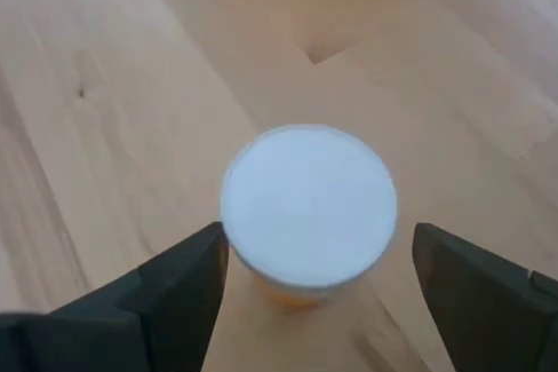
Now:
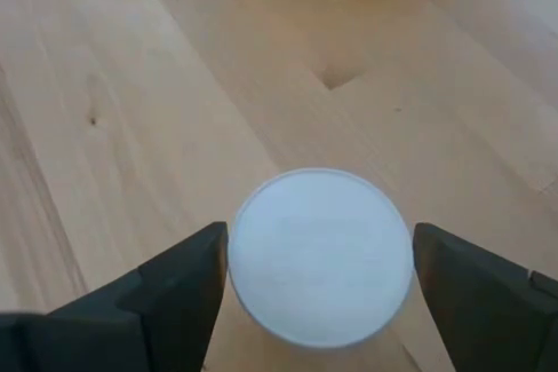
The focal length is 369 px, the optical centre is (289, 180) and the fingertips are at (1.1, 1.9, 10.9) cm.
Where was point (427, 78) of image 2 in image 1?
[409, 54]
